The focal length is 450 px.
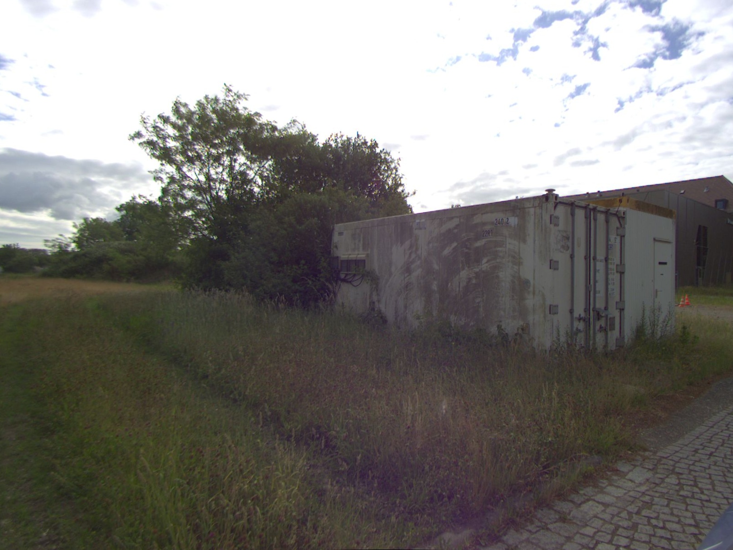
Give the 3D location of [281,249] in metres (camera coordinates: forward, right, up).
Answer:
(11.75, -2.17, 0.62)

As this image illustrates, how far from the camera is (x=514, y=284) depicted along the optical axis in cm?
702

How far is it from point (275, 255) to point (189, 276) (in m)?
4.69

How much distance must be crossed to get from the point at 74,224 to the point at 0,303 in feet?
192

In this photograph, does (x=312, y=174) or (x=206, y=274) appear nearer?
(x=206, y=274)

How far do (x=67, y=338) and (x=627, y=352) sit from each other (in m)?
9.13

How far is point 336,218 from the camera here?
1238 centimetres

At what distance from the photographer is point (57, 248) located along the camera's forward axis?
210 ft

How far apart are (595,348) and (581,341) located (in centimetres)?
85

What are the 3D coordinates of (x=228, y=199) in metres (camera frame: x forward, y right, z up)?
(13.32, -3.98, 2.09)

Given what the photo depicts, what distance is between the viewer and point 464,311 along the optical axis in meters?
7.82

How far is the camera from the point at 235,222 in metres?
13.1

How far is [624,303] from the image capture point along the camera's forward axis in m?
7.87

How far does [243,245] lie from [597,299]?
8111mm

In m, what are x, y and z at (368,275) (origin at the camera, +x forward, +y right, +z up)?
(9.84, 0.05, -0.01)

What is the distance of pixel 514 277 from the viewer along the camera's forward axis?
702 centimetres

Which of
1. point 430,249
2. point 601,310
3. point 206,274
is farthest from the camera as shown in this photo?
point 206,274

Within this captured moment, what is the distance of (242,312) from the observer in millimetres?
8878

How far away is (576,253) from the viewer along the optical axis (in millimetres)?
6853

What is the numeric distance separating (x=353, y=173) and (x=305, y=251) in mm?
5063

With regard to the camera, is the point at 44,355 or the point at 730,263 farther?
the point at 730,263

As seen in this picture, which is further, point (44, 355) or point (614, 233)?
point (614, 233)

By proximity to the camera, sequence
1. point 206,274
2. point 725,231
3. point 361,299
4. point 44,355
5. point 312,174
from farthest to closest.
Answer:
point 725,231, point 312,174, point 206,274, point 361,299, point 44,355
